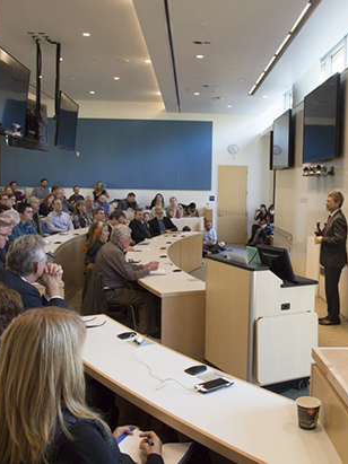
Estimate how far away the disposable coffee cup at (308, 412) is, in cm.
174.3
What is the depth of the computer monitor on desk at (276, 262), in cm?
344.5
